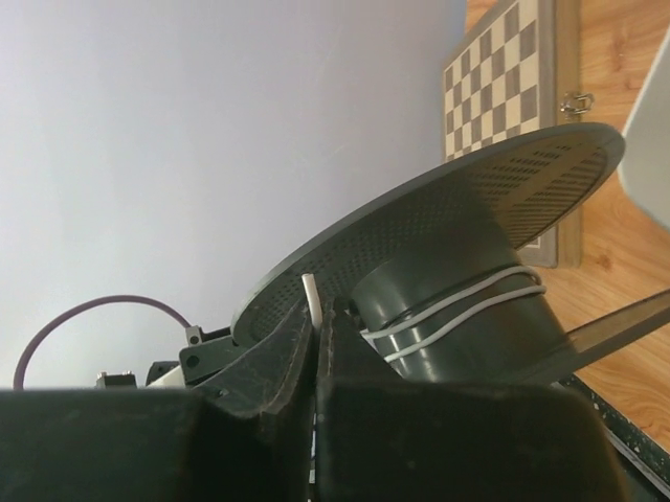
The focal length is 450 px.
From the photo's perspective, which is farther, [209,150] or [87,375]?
[87,375]

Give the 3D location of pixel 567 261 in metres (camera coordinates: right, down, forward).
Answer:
(0.212, 0.010, 0.407)

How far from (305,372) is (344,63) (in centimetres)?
65.7

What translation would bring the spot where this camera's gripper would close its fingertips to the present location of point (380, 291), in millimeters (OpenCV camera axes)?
(26, 1, 51)

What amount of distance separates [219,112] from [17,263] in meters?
0.396

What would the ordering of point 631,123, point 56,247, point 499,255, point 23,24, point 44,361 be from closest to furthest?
point 499,255 → point 631,123 → point 23,24 → point 56,247 → point 44,361

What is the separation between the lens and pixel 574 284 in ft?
1.370

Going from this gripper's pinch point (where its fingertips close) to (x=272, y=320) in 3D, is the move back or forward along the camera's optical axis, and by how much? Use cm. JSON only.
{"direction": "forward", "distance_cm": 5.6}

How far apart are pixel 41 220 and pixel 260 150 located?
35.3 centimetres

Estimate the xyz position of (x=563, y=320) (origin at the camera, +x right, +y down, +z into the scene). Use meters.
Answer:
(0.222, 0.068, 0.434)

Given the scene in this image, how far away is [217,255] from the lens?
73.2cm

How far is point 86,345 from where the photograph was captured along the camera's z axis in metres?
0.745

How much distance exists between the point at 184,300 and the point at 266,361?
70.0 cm

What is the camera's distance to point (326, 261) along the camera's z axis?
175 mm

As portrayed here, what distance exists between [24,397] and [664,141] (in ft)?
0.979

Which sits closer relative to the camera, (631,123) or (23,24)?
(631,123)

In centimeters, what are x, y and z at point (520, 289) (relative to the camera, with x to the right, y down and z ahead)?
(7.9, 1.6, 18.9)

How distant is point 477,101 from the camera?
0.548 m

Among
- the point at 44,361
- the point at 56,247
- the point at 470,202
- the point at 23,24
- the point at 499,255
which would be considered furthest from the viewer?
the point at 44,361

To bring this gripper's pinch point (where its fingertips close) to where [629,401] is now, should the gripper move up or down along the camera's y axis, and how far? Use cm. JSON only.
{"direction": "down", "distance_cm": 10.2}

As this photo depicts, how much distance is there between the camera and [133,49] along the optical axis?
0.637 metres

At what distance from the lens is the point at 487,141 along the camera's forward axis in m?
0.527

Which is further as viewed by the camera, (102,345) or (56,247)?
(102,345)

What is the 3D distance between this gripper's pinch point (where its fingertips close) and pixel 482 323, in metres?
0.075

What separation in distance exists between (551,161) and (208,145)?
597 mm

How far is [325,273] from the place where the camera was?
0.600ft

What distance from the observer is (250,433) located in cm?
4.8
